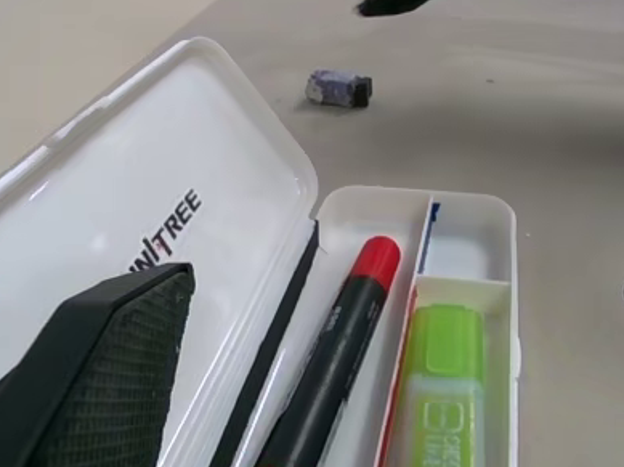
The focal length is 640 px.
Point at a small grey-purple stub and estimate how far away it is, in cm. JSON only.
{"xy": [340, 90], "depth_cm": 37.7}
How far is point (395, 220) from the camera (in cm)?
29.0
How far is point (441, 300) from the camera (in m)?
0.24
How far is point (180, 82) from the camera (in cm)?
22.8
